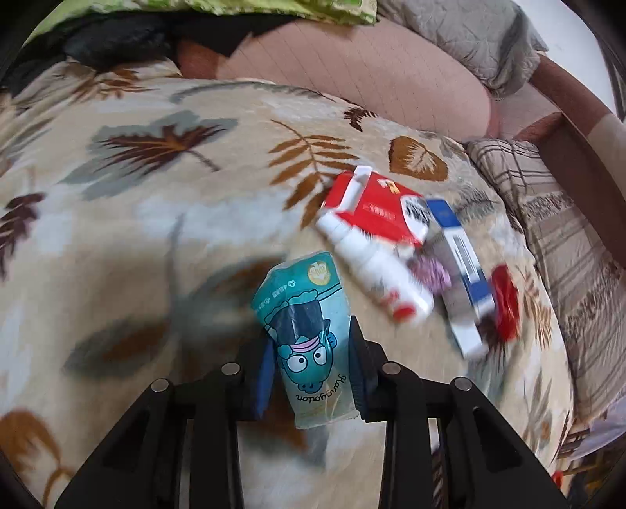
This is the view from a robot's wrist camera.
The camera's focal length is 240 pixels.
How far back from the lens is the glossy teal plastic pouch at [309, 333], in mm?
94 millimeters.

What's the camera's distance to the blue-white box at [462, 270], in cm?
16.3 centimeters.

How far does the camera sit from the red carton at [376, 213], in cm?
17.2 centimeters.

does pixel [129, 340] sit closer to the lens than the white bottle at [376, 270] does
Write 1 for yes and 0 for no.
1

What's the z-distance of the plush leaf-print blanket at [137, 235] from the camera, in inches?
4.6 inches.

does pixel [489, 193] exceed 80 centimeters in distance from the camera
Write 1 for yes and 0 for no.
0

